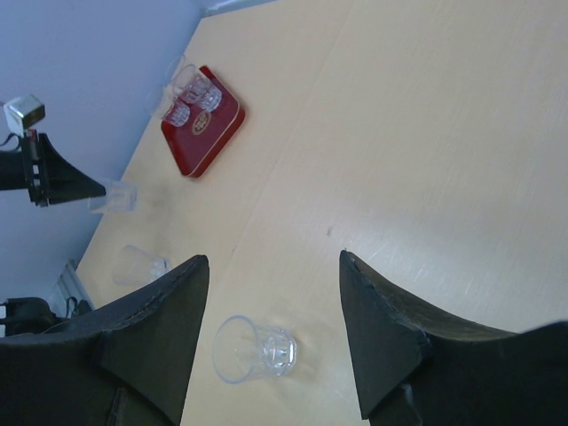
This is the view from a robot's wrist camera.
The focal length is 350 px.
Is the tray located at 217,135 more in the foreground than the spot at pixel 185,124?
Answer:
yes
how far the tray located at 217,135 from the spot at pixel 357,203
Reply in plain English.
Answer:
Straight-line distance, the tray located at 217,135 to the spot at pixel 357,203: 338 mm.
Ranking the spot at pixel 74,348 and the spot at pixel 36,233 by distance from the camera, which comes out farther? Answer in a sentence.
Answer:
In terms of distance to the camera, between the spot at pixel 74,348 and the spot at pixel 36,233 the larger belongs to the spot at pixel 36,233.
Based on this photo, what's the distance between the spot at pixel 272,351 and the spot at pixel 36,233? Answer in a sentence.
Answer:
The estimated distance from the spot at pixel 36,233 to the spot at pixel 272,351 is 729 mm.
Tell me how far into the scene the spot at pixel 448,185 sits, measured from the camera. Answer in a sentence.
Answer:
In this image, the depth of the spot at pixel 448,185 is roughly 333 mm.
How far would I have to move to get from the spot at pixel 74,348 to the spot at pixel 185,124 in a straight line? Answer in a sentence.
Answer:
Between the spot at pixel 74,348 and the spot at pixel 185,124, the distance is 728 mm.
